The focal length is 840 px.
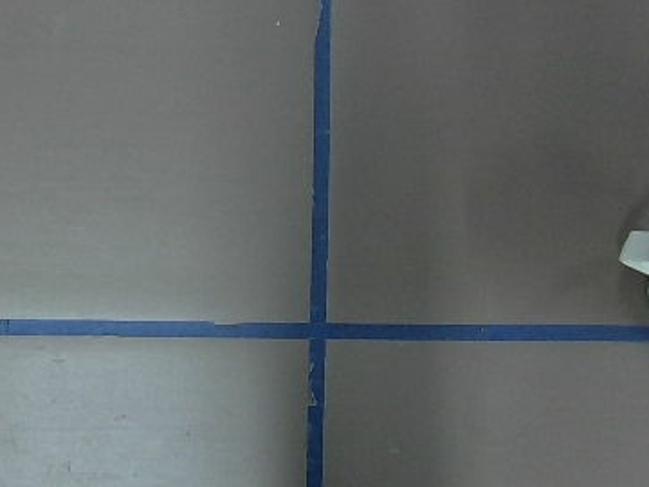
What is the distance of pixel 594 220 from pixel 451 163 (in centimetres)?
9.5

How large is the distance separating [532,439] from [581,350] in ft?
0.204

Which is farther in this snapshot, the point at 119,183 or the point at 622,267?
the point at 622,267

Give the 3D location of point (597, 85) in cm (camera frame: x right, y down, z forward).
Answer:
(16.4, -9.5, 53.5)

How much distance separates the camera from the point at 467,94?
0.525 m

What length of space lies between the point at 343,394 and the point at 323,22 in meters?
0.226

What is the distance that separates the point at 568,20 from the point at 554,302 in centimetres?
17.1

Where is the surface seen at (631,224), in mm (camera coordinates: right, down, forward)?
(187, -11, 537)

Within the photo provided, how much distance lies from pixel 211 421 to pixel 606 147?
29.4 centimetres

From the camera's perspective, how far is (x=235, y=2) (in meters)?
0.508

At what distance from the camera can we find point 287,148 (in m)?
0.511

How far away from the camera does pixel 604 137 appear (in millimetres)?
535

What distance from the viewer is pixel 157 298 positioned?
1.643 ft

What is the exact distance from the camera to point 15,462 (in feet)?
1.605

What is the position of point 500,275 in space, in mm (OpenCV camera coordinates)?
(107, 20, 527)

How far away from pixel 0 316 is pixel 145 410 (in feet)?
0.344

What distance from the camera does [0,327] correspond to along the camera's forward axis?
489mm

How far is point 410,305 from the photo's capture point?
0.520m

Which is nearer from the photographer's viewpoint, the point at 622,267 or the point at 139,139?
the point at 139,139

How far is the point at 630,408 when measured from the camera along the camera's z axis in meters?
0.536
